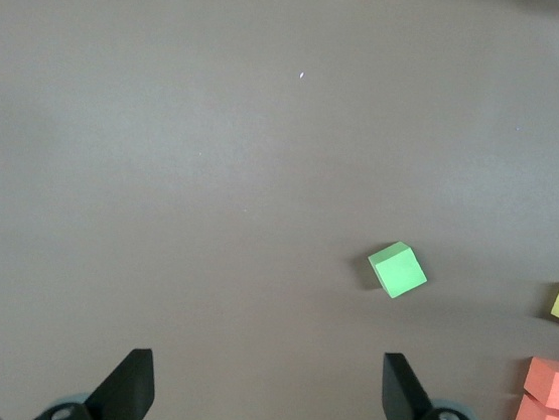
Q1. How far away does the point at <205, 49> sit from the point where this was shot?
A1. 64.3 cm.

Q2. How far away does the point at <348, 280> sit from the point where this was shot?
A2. 65.0 cm.

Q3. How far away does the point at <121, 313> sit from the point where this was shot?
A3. 67.0 cm.

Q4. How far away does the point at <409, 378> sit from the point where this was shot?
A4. 12.7 cm.

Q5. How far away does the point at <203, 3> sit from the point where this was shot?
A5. 63.9 cm.

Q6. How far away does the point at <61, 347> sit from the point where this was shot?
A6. 67.8 cm.

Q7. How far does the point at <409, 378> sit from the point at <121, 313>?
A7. 64.0 cm.

